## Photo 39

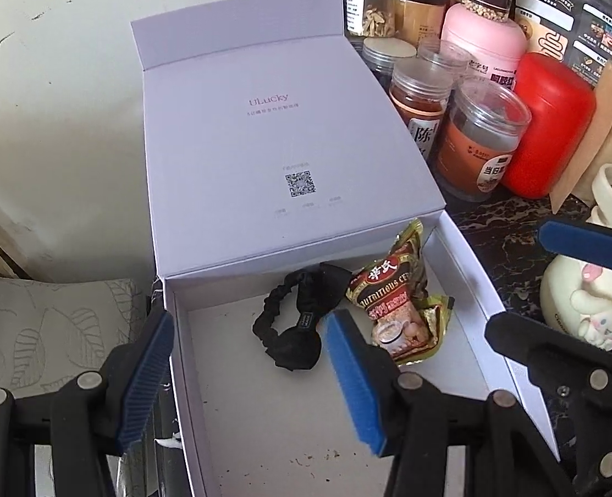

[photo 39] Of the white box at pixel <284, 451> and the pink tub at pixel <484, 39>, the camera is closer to the white box.
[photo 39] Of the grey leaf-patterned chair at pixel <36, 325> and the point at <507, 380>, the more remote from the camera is the grey leaf-patterned chair at pixel <36, 325>.
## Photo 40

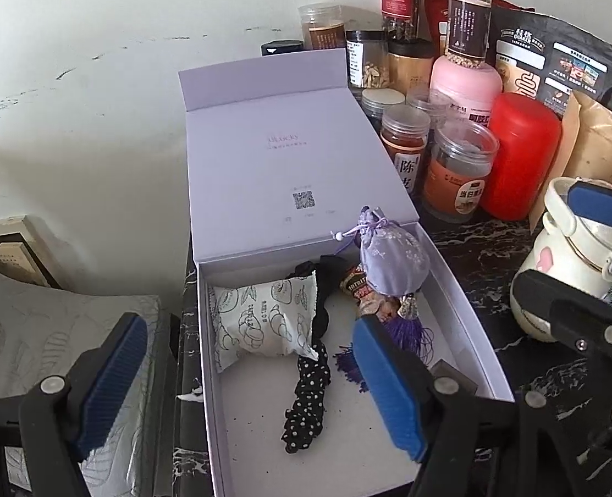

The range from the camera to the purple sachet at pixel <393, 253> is 27 cm.
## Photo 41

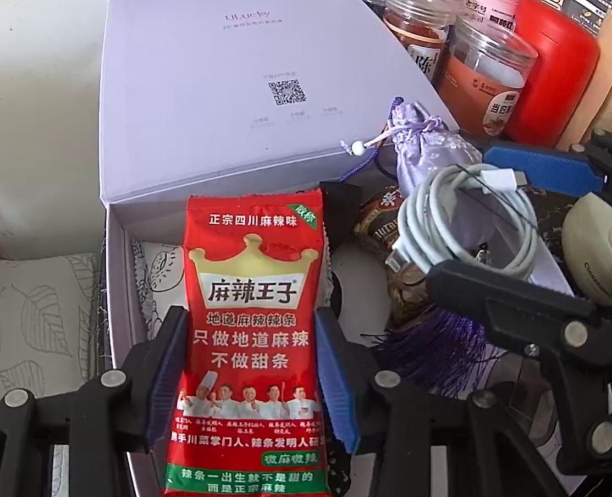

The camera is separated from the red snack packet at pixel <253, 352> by 11 cm.
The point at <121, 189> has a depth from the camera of 15 cm.
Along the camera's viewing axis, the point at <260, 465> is 9 cm out.
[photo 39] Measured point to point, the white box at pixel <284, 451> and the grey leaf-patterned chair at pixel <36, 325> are 59 cm apart.
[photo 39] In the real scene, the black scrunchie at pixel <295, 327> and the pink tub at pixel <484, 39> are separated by 35 cm, point to point.
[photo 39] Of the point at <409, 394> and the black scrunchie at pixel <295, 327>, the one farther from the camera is the black scrunchie at pixel <295, 327>.
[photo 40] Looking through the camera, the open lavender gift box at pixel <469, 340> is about 27 cm away.
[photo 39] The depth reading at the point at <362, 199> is 25 cm.
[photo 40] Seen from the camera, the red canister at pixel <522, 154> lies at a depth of 34 cm.
